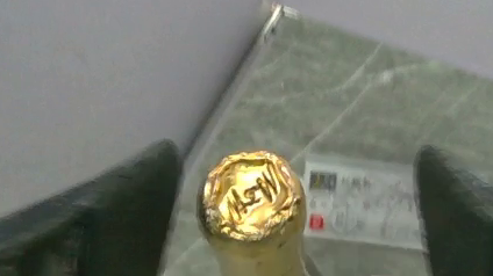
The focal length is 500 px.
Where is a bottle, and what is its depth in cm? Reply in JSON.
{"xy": [237, 207], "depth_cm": 13.2}
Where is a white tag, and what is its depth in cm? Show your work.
Location: (357, 189)
Endpoints: (359, 241), (369, 161)
Size in the image = sqrt((369 - 359)^2 + (241 - 161)^2) = 81 px
Actual size ≈ 7.9 cm
Distance from the camera = focal length * actual size / size in the image = 500 * 7.9 / 81 = 48.8 cm
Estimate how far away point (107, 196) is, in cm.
9.9
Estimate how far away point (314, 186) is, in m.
0.474
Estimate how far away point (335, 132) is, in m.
0.512
